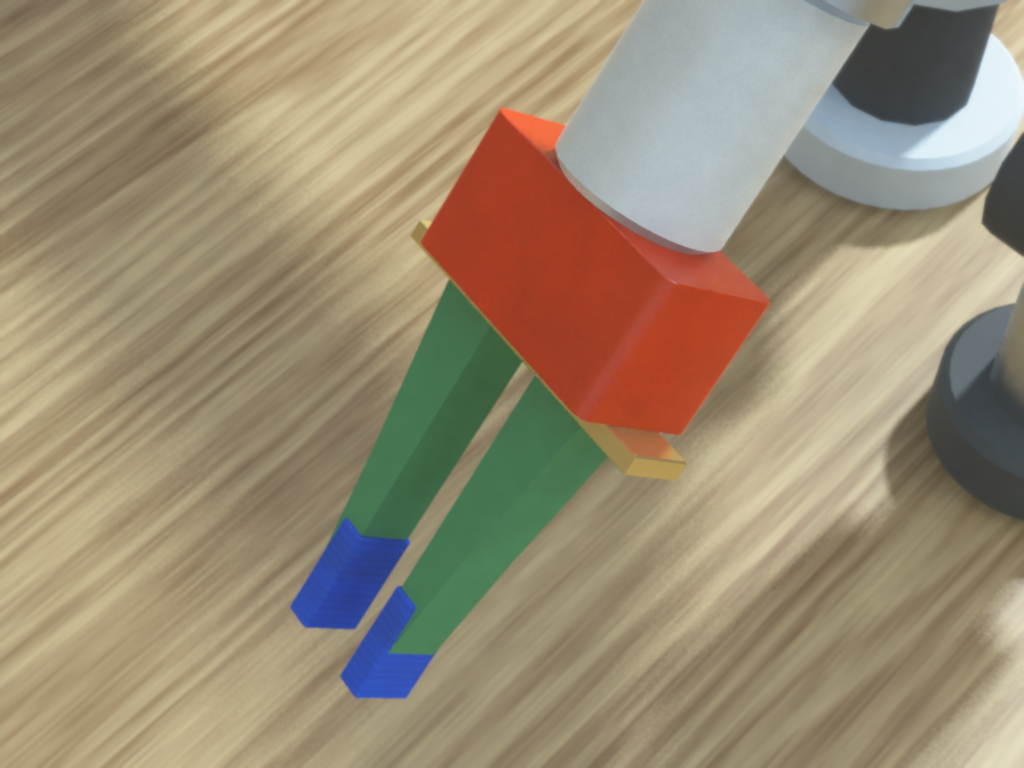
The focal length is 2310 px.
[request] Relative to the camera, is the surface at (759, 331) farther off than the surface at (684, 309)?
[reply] Yes
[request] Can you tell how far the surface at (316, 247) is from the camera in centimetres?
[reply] 106.2 centimeters
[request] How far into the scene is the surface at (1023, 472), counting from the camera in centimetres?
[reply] 96.8 centimeters
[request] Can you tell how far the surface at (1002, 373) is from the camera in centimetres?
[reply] 97.9 centimeters
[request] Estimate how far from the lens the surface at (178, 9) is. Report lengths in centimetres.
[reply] 115.4 centimeters
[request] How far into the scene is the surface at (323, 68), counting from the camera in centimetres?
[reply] 113.5 centimeters
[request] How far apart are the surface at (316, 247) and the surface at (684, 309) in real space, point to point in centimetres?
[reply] 53.7 centimeters
